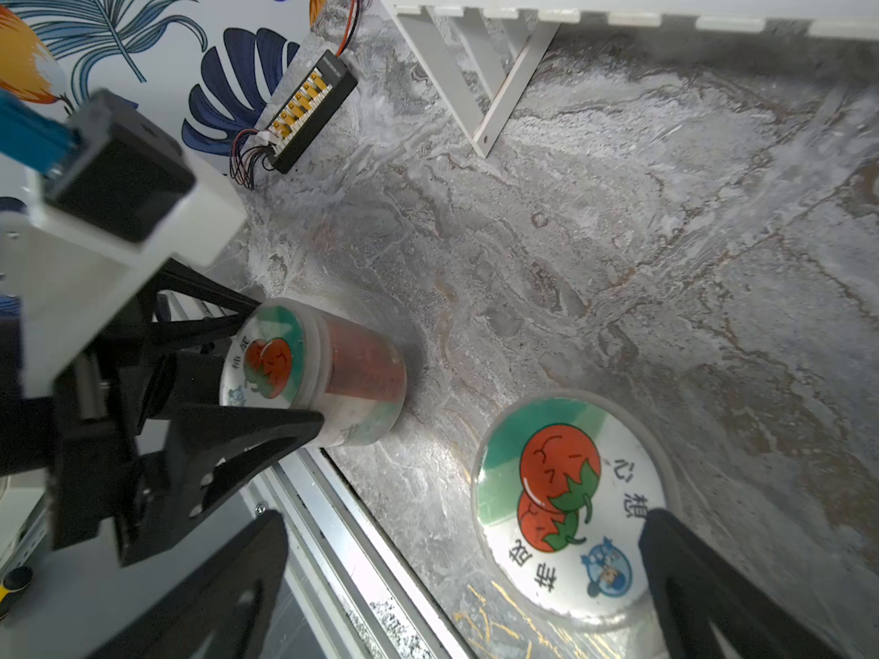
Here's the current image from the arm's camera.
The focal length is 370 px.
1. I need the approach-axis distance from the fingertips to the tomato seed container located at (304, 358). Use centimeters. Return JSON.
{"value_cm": 11.2}
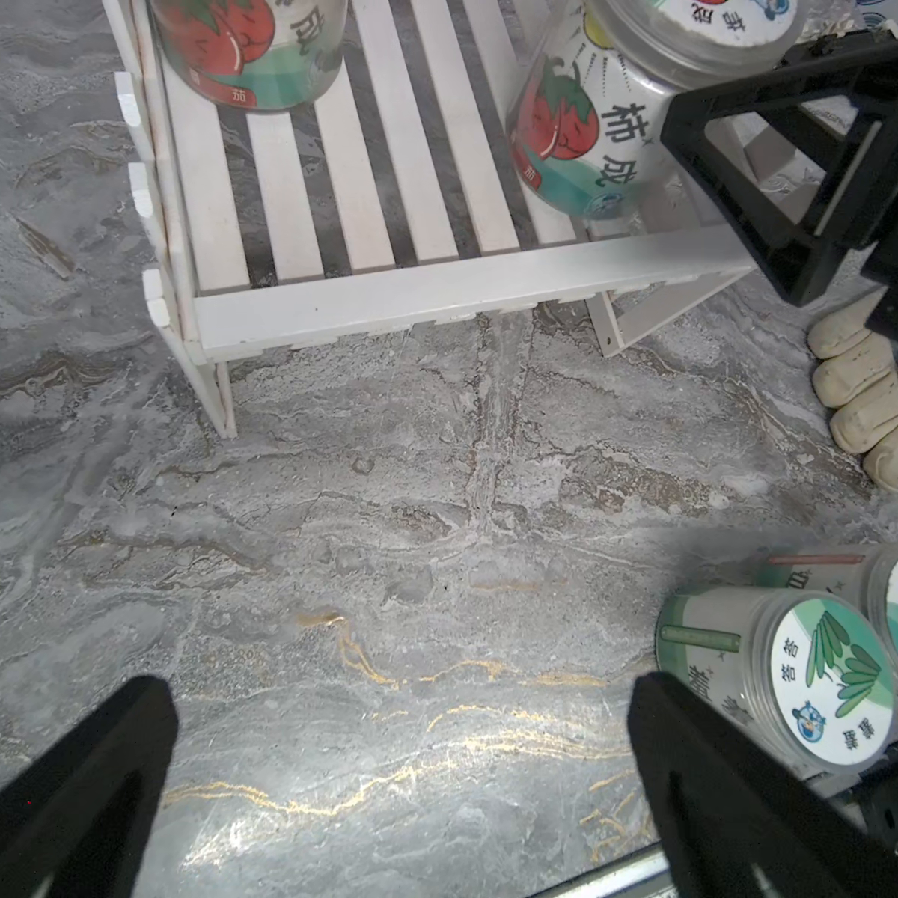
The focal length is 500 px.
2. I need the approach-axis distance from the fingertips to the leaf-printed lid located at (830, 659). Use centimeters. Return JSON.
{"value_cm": 12.3}
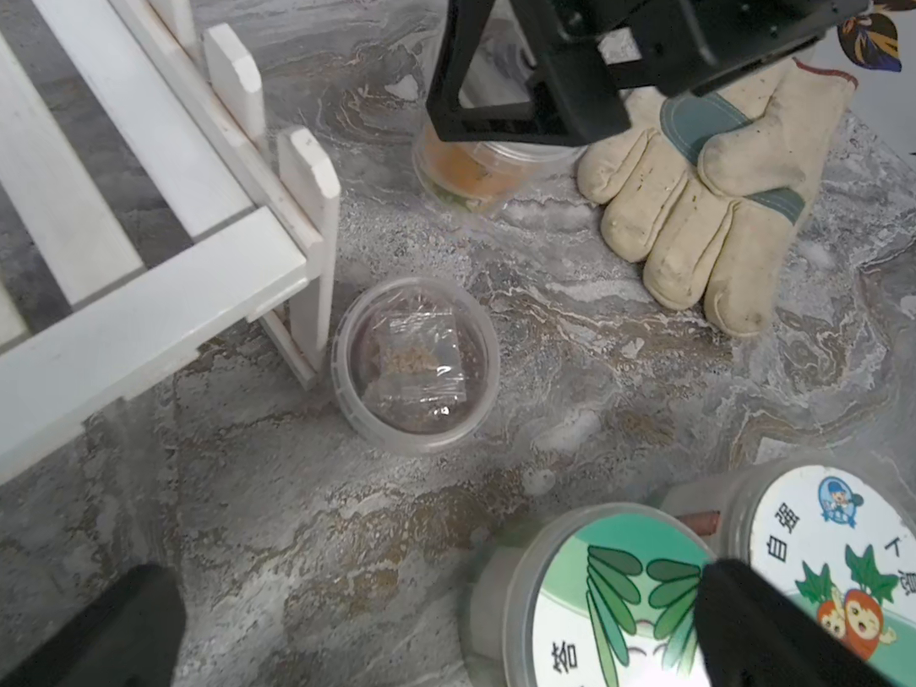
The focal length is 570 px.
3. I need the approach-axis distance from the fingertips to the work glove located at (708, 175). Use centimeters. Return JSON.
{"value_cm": 28.5}
